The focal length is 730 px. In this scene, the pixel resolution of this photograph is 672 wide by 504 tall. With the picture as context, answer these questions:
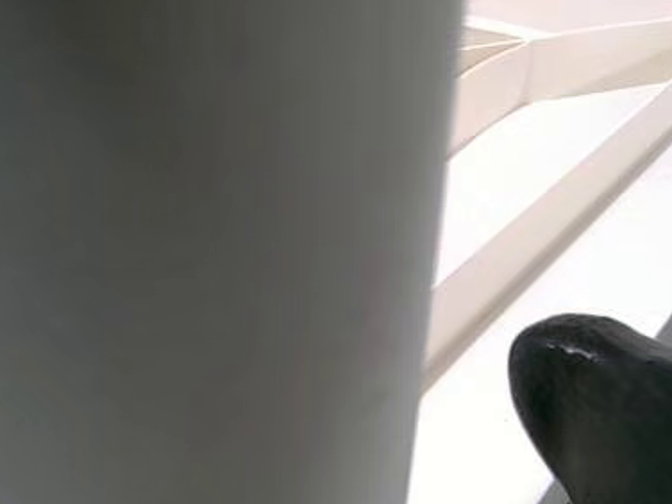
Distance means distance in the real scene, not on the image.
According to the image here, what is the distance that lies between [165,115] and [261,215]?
0.012 metres

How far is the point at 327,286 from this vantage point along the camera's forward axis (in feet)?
0.217

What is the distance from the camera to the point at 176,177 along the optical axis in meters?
0.045

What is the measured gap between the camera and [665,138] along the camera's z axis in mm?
330

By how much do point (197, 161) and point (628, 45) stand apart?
37.3cm

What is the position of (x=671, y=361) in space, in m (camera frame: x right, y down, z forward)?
(0.034, 0.011, 0.079)

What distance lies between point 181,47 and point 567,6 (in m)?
0.421

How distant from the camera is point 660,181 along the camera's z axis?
0.300 metres

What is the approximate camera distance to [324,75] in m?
0.061

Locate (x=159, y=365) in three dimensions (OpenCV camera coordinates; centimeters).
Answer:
(-1.2, 0.8, 4.8)

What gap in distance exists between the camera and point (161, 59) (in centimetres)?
4.3

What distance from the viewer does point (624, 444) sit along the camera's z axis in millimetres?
79

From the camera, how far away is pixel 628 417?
0.080 meters

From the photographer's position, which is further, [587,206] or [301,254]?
[587,206]

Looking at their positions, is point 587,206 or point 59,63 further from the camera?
point 587,206

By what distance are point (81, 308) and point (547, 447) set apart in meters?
0.068

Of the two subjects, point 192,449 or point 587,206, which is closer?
point 192,449

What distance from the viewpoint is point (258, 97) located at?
5.0cm

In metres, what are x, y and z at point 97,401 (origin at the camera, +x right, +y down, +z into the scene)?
(-0.016, 0.010, 0.047)

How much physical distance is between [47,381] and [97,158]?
0.049 ft

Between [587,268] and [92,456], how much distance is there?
22.5 cm
